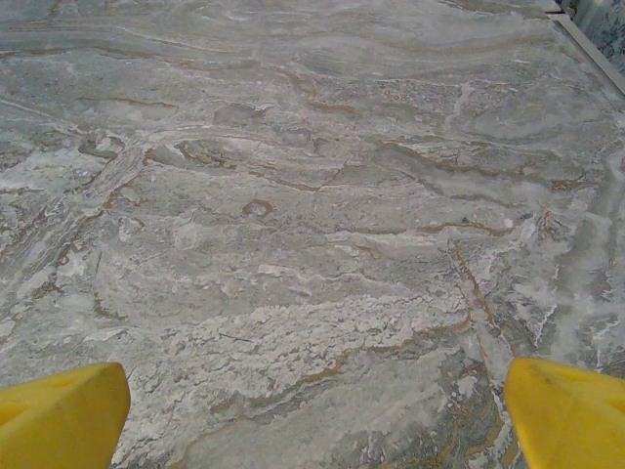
The z-distance from the camera to point (x=408, y=167) is 8.3in.
Comparing how far point (x=446, y=372) and point (x=158, y=124) are from the camera, the nearer is point (x=446, y=372).
In this photo, of point (x=202, y=310) and point (x=160, y=189), the more distant one is point (x=160, y=189).
Along the camera's viewing axis, point (x=385, y=112) is 9.4in out.
